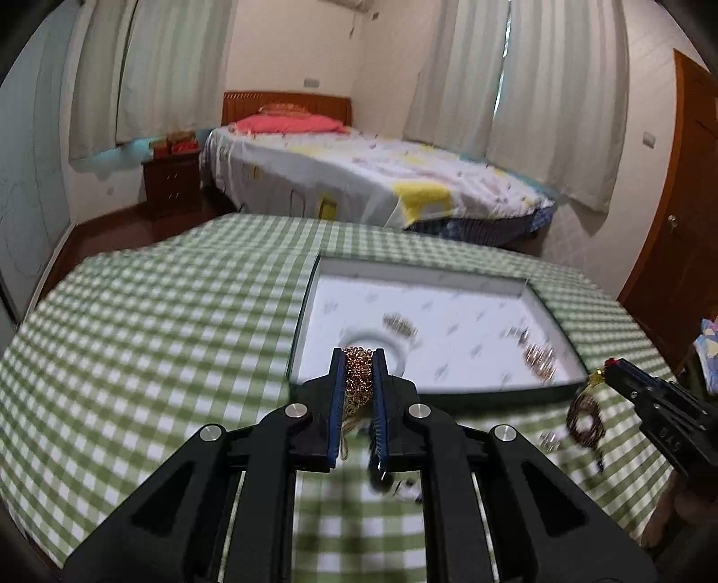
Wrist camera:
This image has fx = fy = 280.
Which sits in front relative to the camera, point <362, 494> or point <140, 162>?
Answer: point <362, 494>
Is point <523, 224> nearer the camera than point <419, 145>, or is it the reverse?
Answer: point <523, 224>
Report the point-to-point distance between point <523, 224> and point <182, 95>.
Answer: 8.3 ft
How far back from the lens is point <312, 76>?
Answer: 6.9 ft
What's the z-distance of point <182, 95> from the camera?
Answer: 4.6 ft
